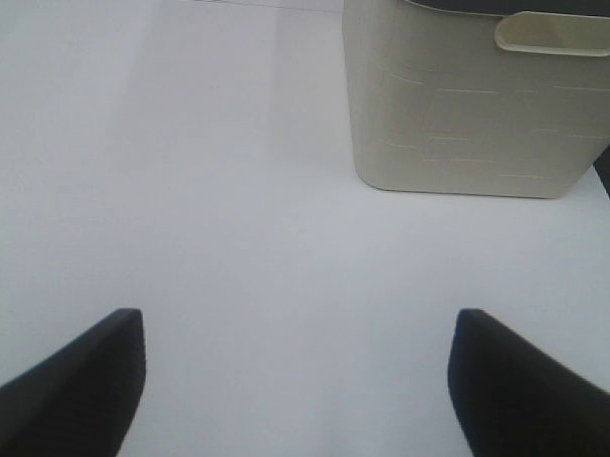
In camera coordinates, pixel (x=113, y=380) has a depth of 10 cm.
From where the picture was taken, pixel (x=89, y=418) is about 9 cm away.
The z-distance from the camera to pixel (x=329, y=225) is 46 cm.
